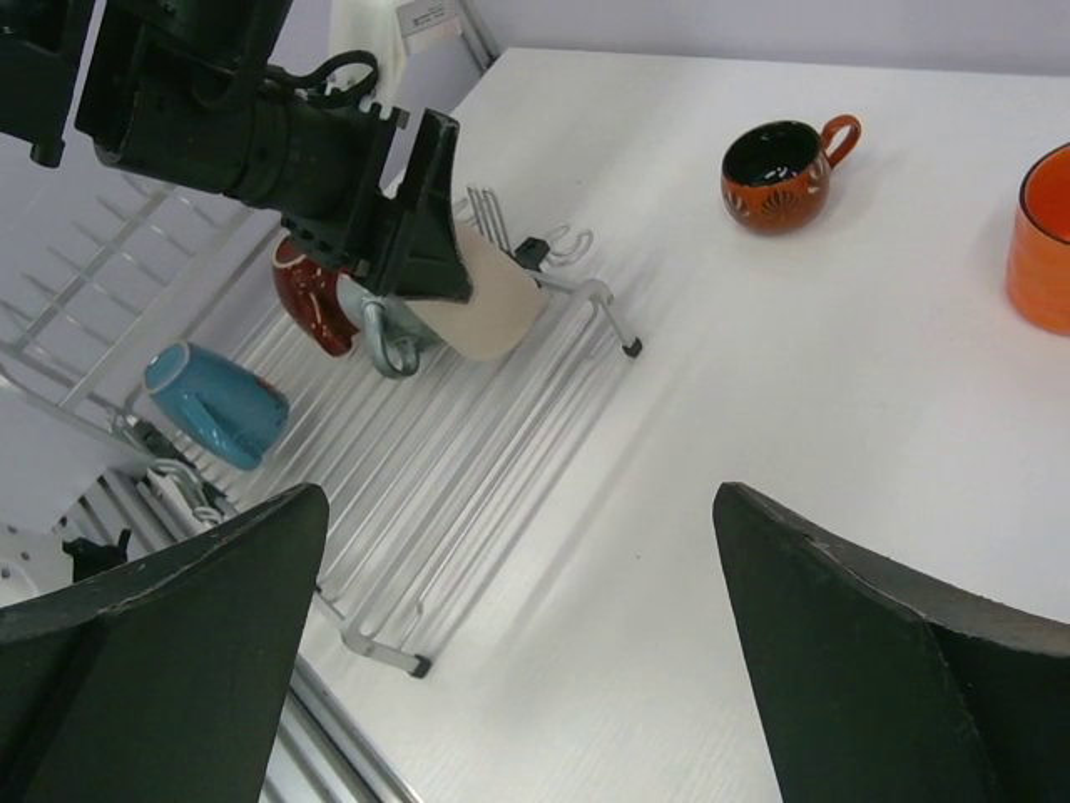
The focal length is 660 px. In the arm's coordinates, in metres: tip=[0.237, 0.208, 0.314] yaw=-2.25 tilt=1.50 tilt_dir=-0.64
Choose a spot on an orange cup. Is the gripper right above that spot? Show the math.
Orange cup: at (1039, 266)
Going straight down, the gripper lands at: (729, 720)
Offset right in the image ≈ 0.223 m
Offset up in the image ≈ 0.215 m
Image right, in the arm's axes = (cos(yaw), sin(yaw)) = (cos(-2.25), sin(-2.25)) = (-0.628, -0.778)
Image up, in the arm's axes = (-sin(yaw), cos(yaw)) = (0.778, -0.628)
Move = offset right × image right + offset up × image up = 0.223 × (-0.628, -0.778) + 0.215 × (0.778, -0.628) = (0.027, -0.309) m
New position = tip + move = (0.237, 0.208) + (0.027, -0.309) = (0.264, -0.101) m
Length of the move = √(0.027² + (-0.309)²) = 0.310 m
Lined up (within 0.02 m)? 0.310 ≥ 0.02, so no
